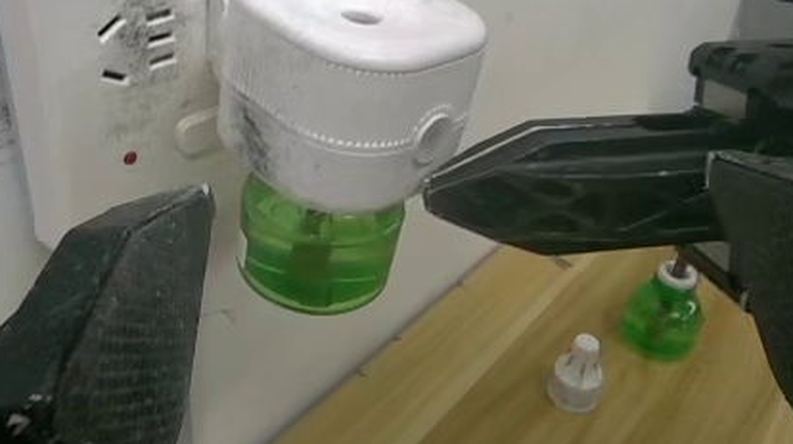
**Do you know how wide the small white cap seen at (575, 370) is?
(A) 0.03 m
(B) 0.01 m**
(A) 0.03 m

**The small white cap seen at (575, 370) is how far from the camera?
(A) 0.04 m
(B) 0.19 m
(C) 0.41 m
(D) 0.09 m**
(C) 0.41 m

